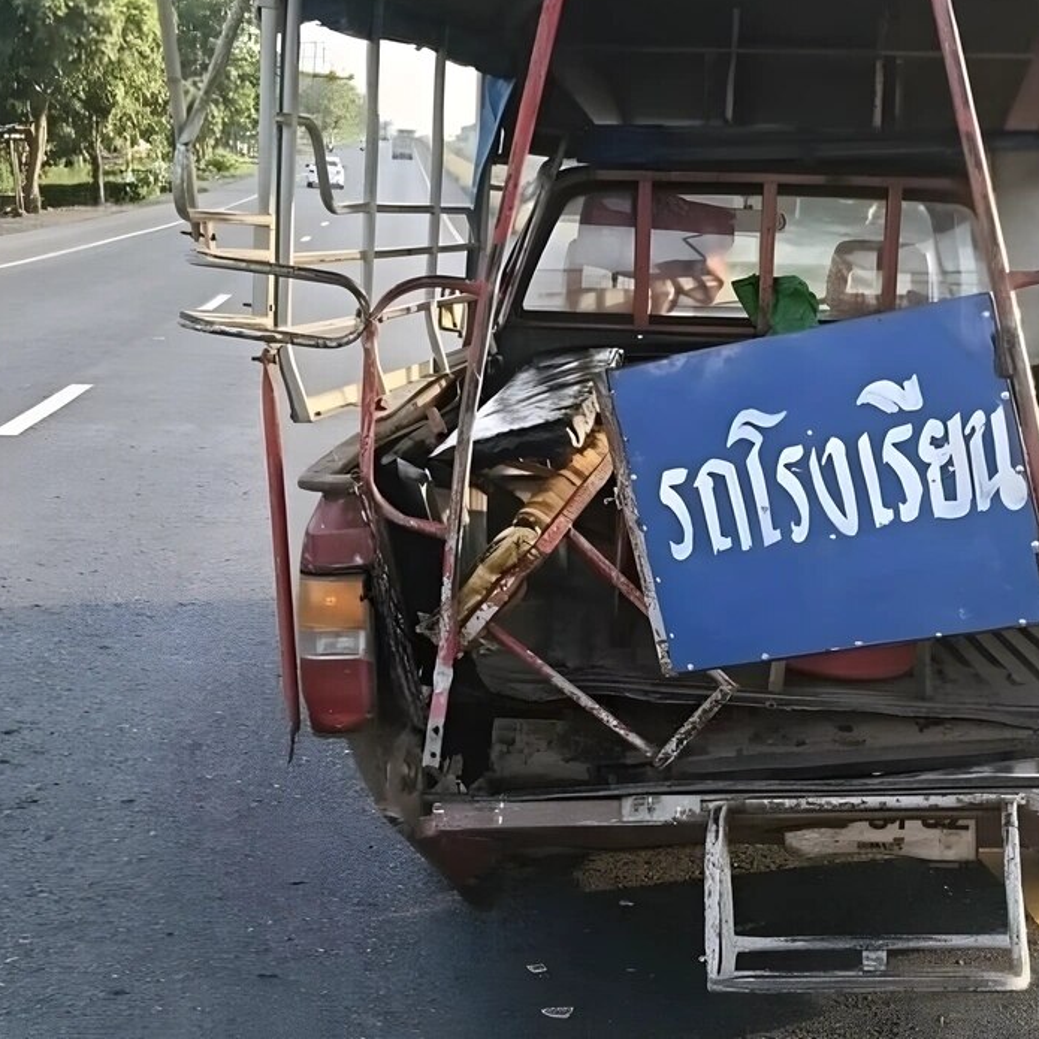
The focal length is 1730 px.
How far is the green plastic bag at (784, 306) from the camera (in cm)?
519.5
